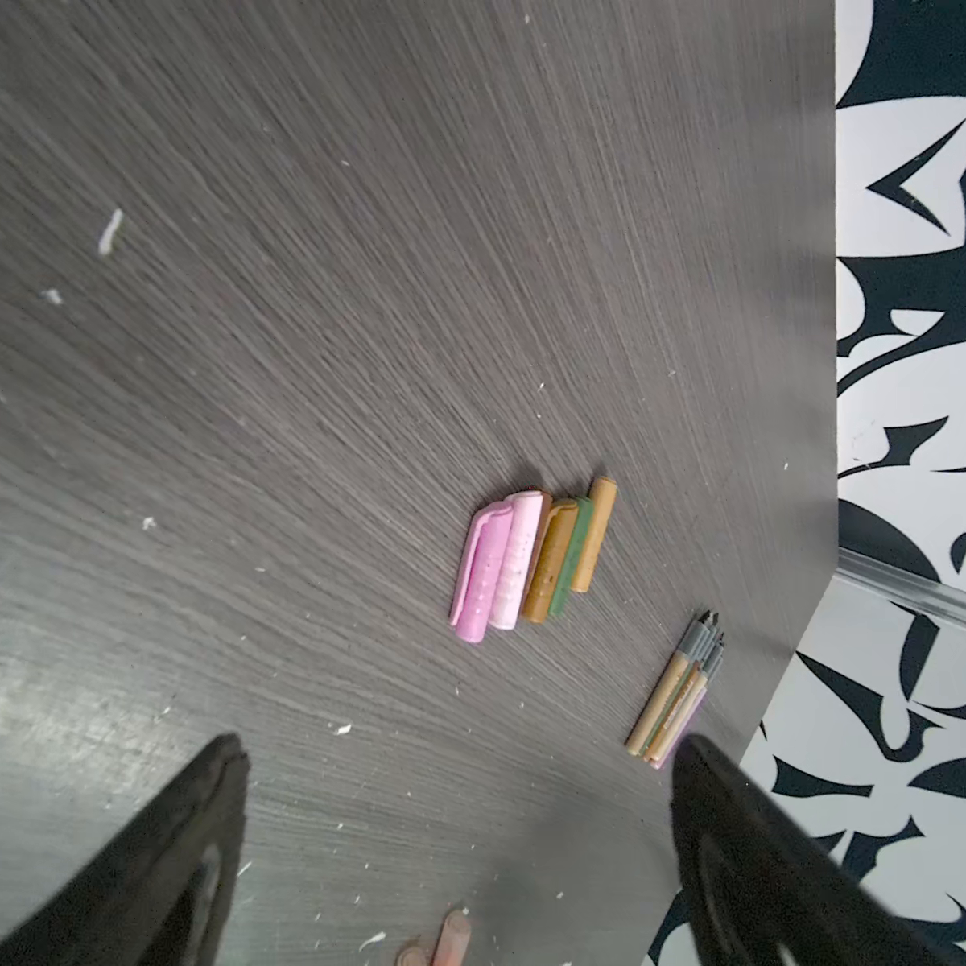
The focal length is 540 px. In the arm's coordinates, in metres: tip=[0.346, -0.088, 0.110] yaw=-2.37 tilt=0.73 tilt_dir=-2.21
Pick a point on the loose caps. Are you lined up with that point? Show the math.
Loose caps: pixel (524, 551)
Where the gripper would land if lowered straight down: (230, 550)
Offset right in the image ≈ 0.114 m
Offset up in the image ≈ -0.034 m
Image right, in the arm's axes = (cos(yaw), sin(yaw)) = (cos(-2.37), sin(-2.37)) = (-0.717, -0.697)
Image up, in the arm's axes = (-sin(yaw), cos(yaw)) = (0.697, -0.717)
Move = offset right × image right + offset up × image up = 0.114 × (-0.717, -0.697) + (-0.034) × (0.697, -0.717) = (-0.105, -0.055) m
Goal = tip + move = (0.346, -0.088) + (-0.105, -0.055) = (0.241, -0.143) m
Distance to move = √((-0.105)² + (-0.055)²) = 0.119 m
Lined up (within 0.02 m)? 0.119 ≥ 0.02, so no
